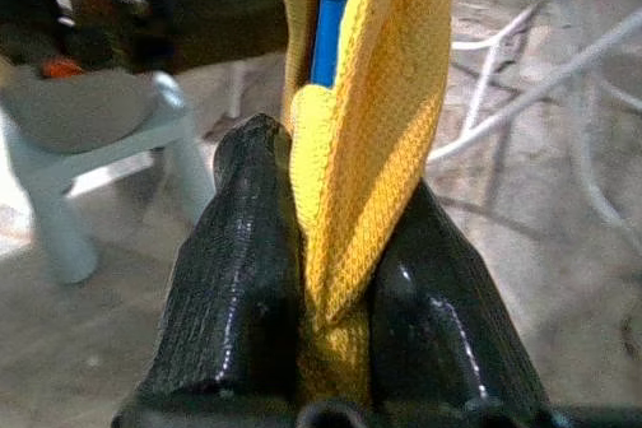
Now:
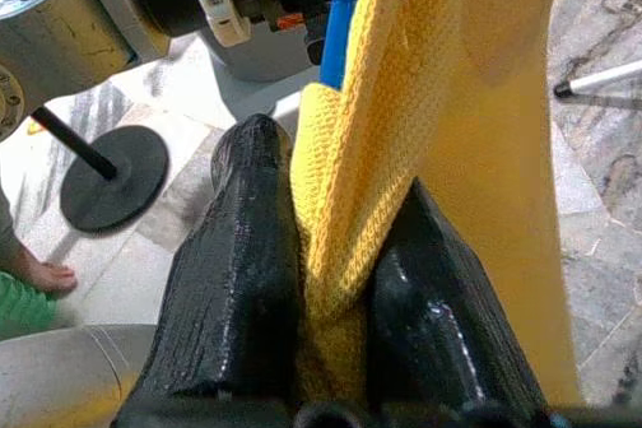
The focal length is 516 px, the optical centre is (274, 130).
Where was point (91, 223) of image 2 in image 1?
out of view
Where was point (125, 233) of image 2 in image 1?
out of view
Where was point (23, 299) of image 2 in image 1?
out of view
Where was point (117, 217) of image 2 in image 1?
out of view
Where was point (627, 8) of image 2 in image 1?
hidden
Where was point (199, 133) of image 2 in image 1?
out of view
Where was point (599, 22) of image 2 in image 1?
hidden
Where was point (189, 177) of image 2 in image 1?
out of view
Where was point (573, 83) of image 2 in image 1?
hidden
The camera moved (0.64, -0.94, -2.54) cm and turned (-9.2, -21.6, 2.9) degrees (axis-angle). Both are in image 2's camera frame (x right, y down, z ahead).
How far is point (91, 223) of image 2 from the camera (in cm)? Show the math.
Match in image 1: out of view, so can't triangulate
Depth ≈ 115.2 cm
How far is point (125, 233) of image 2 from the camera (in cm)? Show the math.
Match in image 1: out of view, so can't triangulate
Depth ≈ 112.2 cm
